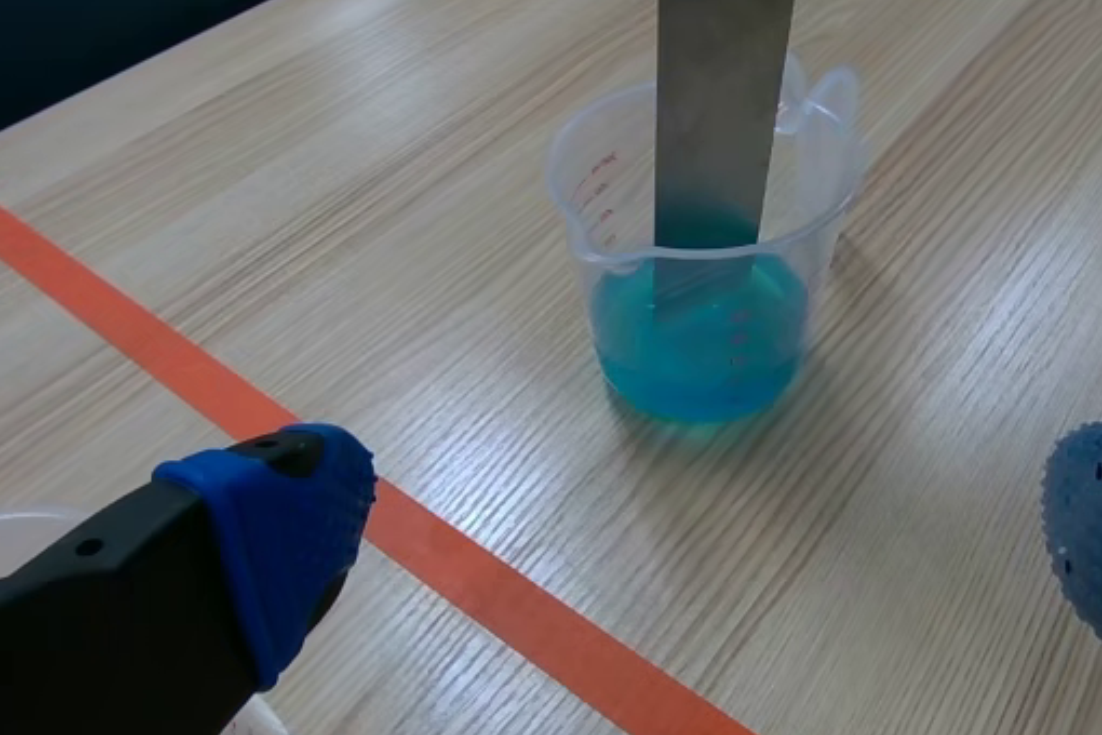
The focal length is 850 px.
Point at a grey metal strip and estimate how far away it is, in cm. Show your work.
Location: (722, 85)
Edge pixels: (657, 65), (783, 69)
Size in pixels = √((783 − 657)² + (69 − 65)²) = 126 px
Physical size ≈ 3.3 cm
Distance = focal length × physical size / size in pixels = 850 × 3.3 / 126 = 22.3 cm
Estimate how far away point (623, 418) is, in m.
0.29
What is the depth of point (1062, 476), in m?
0.11
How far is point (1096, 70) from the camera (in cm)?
41.2
